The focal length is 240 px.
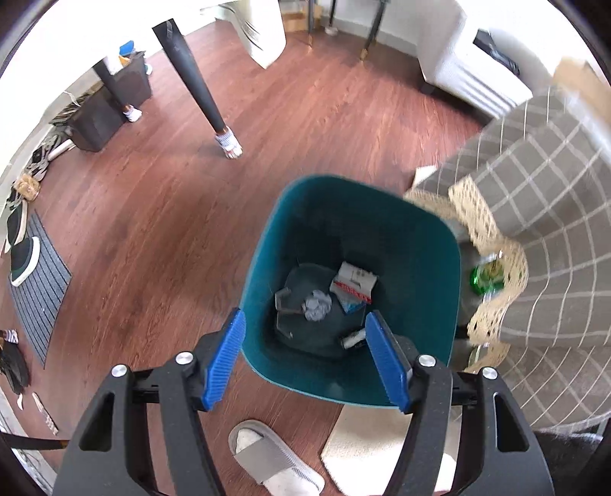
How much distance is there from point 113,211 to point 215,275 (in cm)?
39.6

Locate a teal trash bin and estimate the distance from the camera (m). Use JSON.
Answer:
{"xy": [412, 237], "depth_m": 0.300}

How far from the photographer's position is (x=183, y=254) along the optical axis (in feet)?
1.618

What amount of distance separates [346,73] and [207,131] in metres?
0.650

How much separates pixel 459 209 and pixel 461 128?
2.934 feet

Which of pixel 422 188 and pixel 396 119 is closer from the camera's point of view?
pixel 422 188

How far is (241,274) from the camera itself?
0.493 metres

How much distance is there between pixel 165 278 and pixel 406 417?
0.651m

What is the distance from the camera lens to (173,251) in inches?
19.42

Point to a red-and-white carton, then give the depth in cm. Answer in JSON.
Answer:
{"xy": [353, 287], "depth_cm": 45.1}

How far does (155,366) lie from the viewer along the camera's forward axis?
40.7 centimetres

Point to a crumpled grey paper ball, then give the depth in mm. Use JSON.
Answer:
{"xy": [317, 304], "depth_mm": 442}

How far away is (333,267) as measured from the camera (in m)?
0.492

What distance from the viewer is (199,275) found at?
0.483m

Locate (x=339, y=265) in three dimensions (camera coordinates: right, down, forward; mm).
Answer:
(73, 26, 474)

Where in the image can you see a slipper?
(271, 458)

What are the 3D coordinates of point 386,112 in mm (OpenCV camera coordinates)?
(303, -514, 714)

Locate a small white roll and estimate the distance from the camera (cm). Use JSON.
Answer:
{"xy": [353, 338], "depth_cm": 42.8}

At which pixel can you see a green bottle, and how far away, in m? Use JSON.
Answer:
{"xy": [485, 279], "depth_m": 0.343}

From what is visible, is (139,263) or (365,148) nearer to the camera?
(139,263)

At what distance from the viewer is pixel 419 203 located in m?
0.444

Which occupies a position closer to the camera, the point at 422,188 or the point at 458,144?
the point at 422,188

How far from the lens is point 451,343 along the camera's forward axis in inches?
7.91
